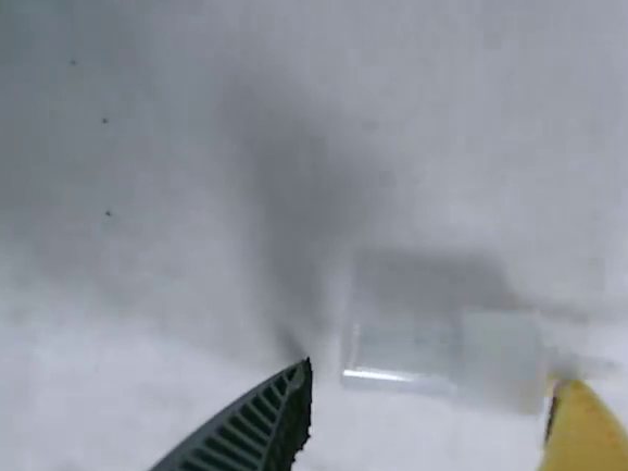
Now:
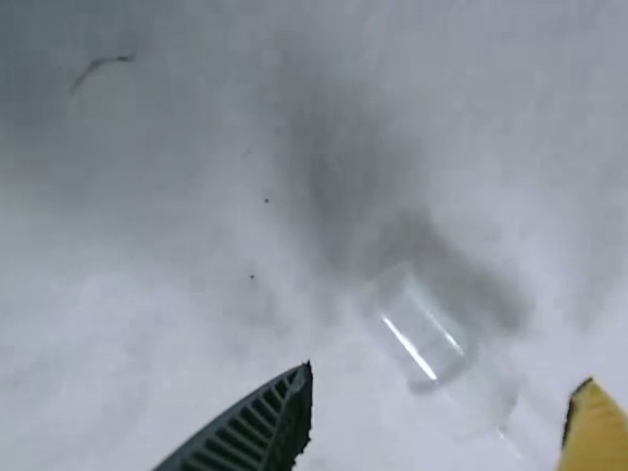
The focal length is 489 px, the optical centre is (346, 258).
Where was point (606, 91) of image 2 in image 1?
out of view
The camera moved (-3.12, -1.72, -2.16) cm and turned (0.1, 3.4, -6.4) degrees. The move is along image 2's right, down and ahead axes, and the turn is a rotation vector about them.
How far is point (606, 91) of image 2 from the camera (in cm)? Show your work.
Match in image 1: out of view, so can't triangulate
Depth by eye ≈ 11.9 cm
